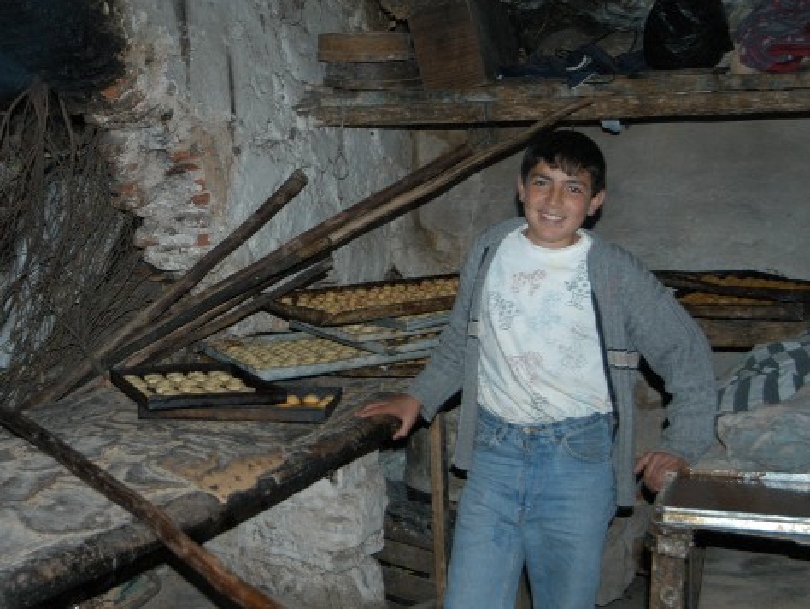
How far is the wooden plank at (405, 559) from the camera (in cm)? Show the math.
Edge pixels: (377, 553), (434, 568)
Real size ~ 29.1 cm
Apparent size = sqrt((434 - 377)**2 + (568 - 553)**2) = 59 px
Focal length ~ 1040 px
Depth = focal length * real size / apparent size = 1040 * 29.1 / 59 = 512.9 cm
